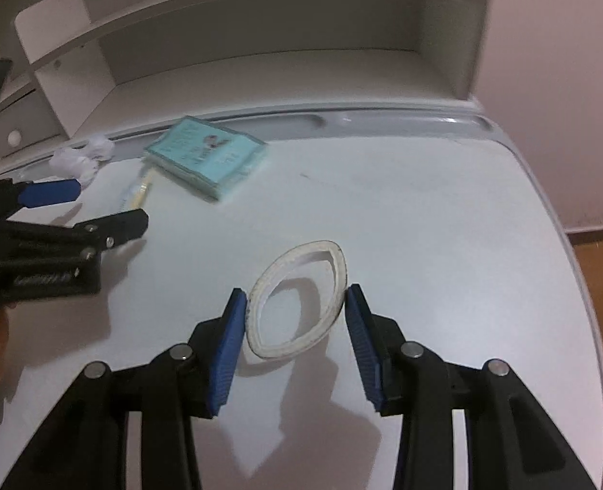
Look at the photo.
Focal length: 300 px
the spot at pixel (524, 314) depth: 14 centimeters
distance the spot at pixel (524, 314) to the spot at pixel (279, 458): 16 centimeters
estimated depth of the spot at pixel (462, 212): 18 centimeters
